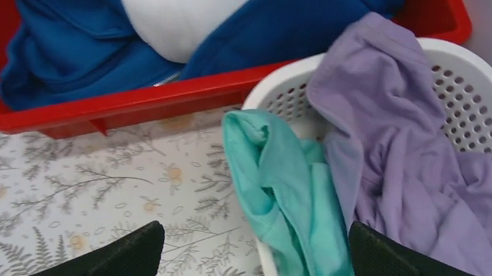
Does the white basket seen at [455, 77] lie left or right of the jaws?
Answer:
right
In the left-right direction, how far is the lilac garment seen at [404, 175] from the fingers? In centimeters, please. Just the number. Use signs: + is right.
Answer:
12.8
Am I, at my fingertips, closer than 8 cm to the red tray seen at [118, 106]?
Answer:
no
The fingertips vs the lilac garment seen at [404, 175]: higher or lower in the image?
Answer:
lower
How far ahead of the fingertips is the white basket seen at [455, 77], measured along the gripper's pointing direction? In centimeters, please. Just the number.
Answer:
18.0
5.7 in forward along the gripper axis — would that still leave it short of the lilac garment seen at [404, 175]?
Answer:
no
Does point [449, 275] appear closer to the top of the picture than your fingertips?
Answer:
no
